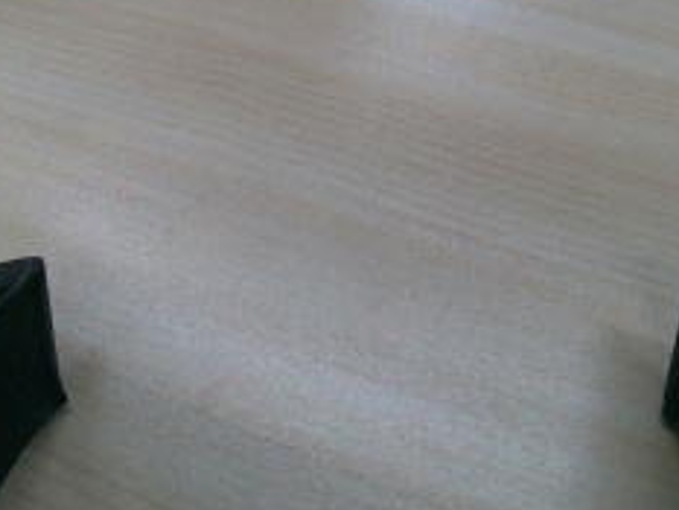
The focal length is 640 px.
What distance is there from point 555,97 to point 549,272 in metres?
0.04

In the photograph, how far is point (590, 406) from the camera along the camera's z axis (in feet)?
0.35

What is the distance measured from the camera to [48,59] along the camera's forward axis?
5.21 inches

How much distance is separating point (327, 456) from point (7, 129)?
9.0cm

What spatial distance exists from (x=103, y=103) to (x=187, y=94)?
18 millimetres

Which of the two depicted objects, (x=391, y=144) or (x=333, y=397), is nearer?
(x=333, y=397)

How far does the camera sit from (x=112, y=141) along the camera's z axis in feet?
0.41

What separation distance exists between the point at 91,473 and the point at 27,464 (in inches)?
0.41

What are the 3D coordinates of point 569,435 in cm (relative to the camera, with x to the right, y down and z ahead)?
(3.7, 2.9, 10.6)

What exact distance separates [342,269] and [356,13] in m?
0.06

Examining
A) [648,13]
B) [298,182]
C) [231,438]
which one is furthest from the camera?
[648,13]

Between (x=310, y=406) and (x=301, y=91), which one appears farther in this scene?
(x=301, y=91)

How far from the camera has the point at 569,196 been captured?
0.12 meters

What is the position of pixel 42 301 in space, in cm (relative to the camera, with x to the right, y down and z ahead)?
(-3.8, 0.6, 7.9)

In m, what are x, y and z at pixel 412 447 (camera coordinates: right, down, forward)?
(0.012, 0.031, 0.104)

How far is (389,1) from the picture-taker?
144 mm

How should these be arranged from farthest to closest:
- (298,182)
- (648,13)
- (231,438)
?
(648,13), (298,182), (231,438)

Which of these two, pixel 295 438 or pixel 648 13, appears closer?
pixel 295 438

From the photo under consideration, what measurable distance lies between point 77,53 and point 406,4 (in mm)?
75

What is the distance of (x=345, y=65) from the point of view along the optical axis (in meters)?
0.14

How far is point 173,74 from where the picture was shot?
5.22 inches

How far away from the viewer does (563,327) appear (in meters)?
0.11

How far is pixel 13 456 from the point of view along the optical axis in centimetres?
7.5
